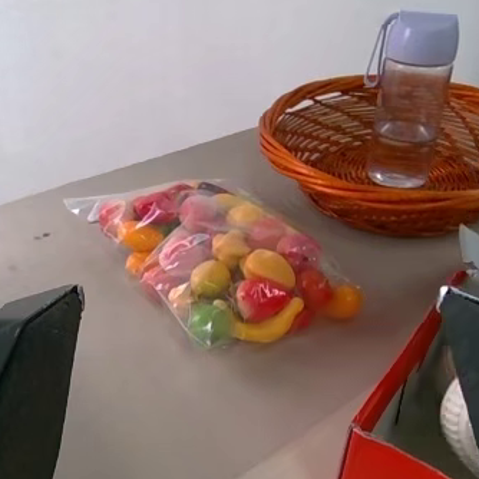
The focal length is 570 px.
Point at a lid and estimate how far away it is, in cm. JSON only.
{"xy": [422, 39], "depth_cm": 43.8}
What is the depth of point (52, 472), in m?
0.08
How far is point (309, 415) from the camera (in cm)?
32.0
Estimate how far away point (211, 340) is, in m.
0.35
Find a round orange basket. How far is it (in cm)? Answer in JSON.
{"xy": [317, 129], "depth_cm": 56.5}
